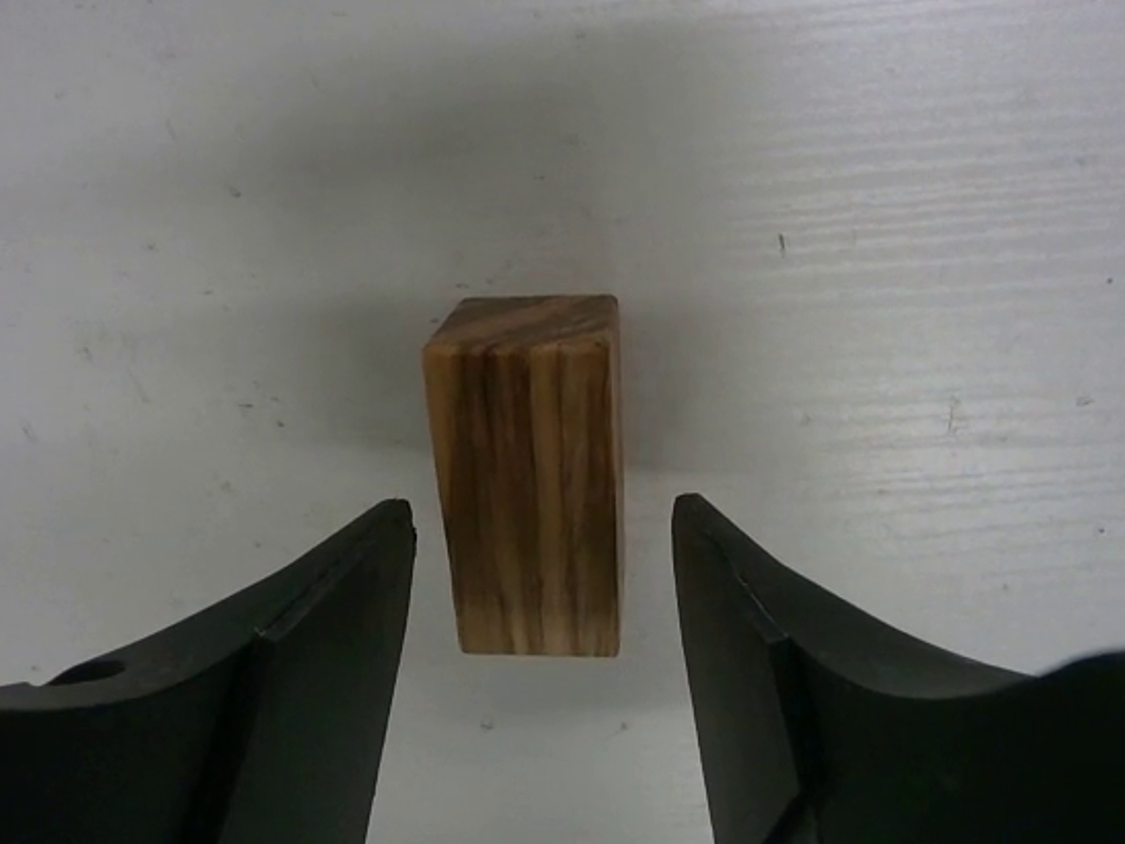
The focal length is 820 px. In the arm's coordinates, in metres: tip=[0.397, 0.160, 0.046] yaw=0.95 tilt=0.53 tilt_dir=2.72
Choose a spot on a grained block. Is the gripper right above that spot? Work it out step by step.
Grained block: at (518, 366)
Where the gripper would land: (542, 513)
Offset right in the picture ≈ 0.000 m
Offset up in the picture ≈ 0.032 m
Picture right, in the arm's axes = (cos(yaw), sin(yaw)) = (cos(0.95), sin(0.95)) = (0.582, 0.813)
Picture up, in the arm's axes = (-sin(yaw), cos(yaw)) = (-0.813, 0.582)
Move = offset right × picture right + offset up × picture up = 0.000 × (0.582, 0.813) + 0.032 × (-0.813, 0.582) = (-0.026, 0.019) m
Goal = tip + move = (0.397, 0.160) + (-0.026, 0.019) = (0.371, 0.179) m
Distance to move = √((-0.026)² + 0.019²) = 0.032 m
Lined up (within 0.02 m)? 0.032 ≥ 0.02, so no
